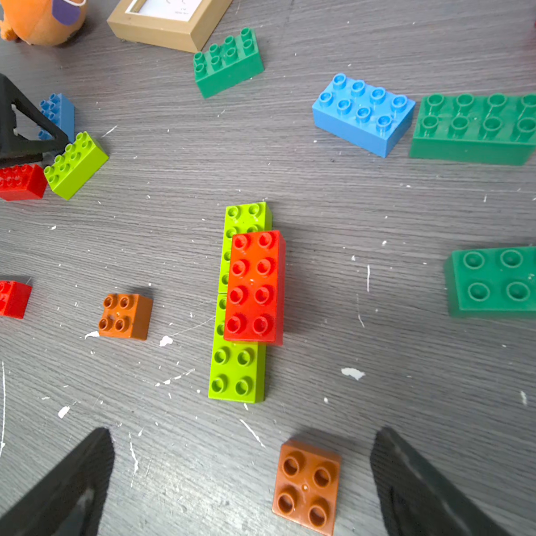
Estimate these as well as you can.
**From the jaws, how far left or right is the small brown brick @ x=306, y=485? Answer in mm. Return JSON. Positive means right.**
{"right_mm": 30}

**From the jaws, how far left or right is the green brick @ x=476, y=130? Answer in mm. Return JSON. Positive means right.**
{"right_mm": 137}

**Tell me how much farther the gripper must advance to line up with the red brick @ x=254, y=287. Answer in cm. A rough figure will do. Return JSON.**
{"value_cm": 9}

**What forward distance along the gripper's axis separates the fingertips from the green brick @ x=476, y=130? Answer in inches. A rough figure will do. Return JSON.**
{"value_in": 5}

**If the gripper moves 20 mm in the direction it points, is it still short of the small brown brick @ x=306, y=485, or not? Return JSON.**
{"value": true}

